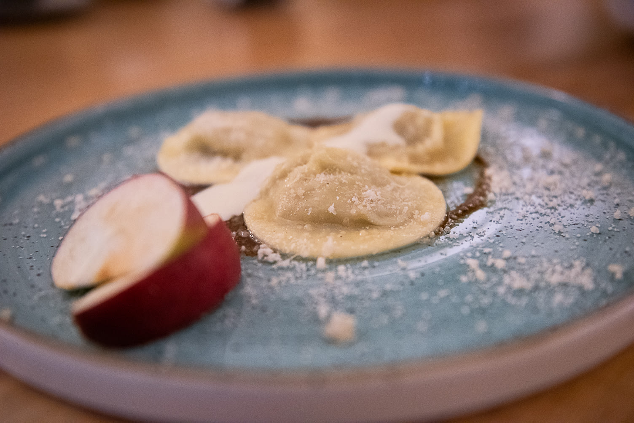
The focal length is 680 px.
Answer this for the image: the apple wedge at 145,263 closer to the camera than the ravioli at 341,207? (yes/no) Yes
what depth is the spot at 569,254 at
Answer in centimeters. Roughly 22.7 centimetres
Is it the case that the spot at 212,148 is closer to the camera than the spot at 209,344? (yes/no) No
